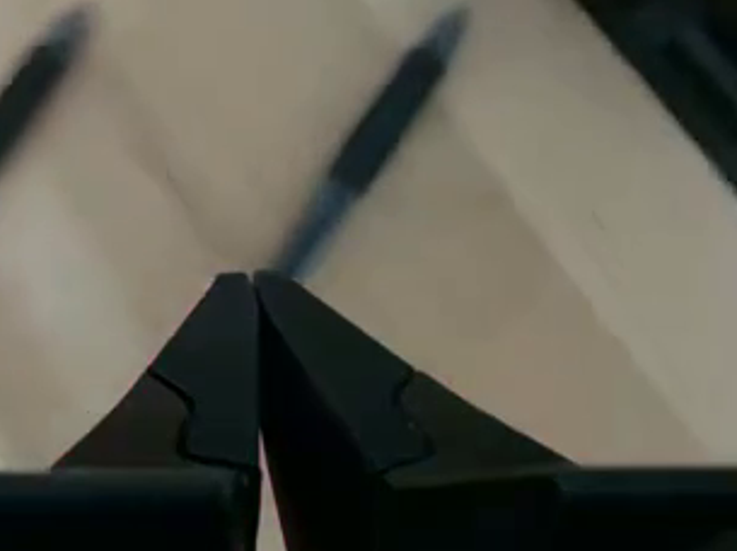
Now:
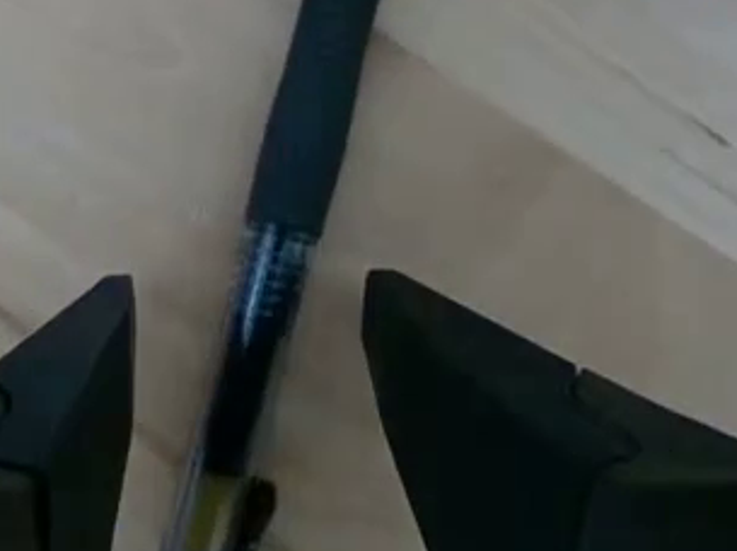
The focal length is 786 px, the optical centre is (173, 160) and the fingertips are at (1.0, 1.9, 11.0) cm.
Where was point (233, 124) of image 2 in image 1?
[330, 124]
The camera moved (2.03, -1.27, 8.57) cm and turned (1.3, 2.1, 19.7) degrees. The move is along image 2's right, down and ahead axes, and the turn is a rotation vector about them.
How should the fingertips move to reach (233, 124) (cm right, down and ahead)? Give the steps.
Match in image 1: (330, 124)
Lens distortion: small
Without the rotation = (330, 124) rotated by (-1.3, -2.1, -19.7) degrees = (283, 96)
Disparity in x = 283 − 233 = 50 px
Pixels from centre = 283 − 173 = 110 px
Depth = (focal length × move right − pixels from centre × move ahead) ÷ disparity = (786 × 2.03 − 110 × 8.57) ÷ 50 = (1595.58 − 942.7) ÷ 50 = 652.88 ÷ 50 = 13.1 cm
Right of the camera = (x − centre x) × depth ÷ focal length = (233 − 173) × 13.1 ÷ 786 = 1.0 cm
Down from the camera = (y − centre y) × depth ÷ focal length = (124 − 160) × 13.1 ÷ 786 = -0.6 cm
Offset = (right, down, depth) − fingertips = (1.0, -0.6, 13.1) − (1.0, 1.9, 11.0) = (0.0, -2.5, 2.1) cm
Between the fingers? no
